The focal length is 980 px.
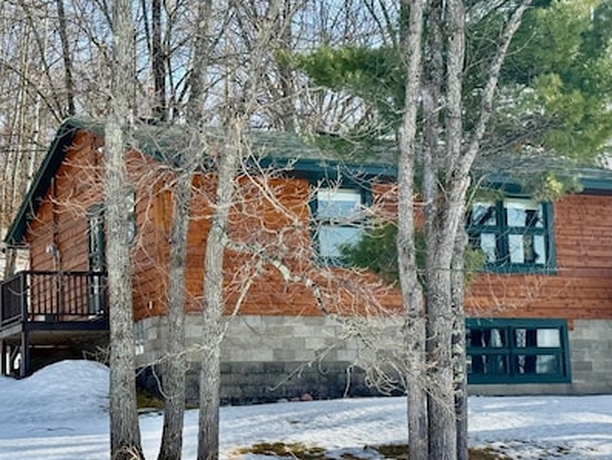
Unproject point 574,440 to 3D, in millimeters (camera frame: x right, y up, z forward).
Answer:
(4030, -3173, 14971)

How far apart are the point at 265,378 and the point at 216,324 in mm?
7080

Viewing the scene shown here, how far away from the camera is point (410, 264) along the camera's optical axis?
11.1m

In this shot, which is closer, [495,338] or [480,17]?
[480,17]

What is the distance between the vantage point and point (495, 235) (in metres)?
20.7

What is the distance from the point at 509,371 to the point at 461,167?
1006cm

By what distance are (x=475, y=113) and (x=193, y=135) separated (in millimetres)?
3890

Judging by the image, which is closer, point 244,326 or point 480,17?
point 480,17

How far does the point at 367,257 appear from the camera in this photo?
1303cm

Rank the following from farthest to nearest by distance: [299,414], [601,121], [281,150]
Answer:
[281,150], [299,414], [601,121]

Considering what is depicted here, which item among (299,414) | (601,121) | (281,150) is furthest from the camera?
(281,150)

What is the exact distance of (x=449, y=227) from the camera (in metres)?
11.1

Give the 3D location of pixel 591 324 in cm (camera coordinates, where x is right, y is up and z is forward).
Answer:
(590, -198, 2078)

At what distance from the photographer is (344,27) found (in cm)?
2575

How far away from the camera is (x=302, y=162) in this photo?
59.8 feet

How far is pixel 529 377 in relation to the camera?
66.5ft

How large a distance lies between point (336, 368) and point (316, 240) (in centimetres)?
246

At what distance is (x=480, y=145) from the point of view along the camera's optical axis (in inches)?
496

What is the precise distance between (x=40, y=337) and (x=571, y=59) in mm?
12115

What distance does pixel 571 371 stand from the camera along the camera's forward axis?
20.5 meters

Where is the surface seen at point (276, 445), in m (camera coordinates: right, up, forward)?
(-0.41, -3.05, 13.79)

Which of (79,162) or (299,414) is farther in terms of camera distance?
(79,162)

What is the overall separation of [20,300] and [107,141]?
7.68 metres
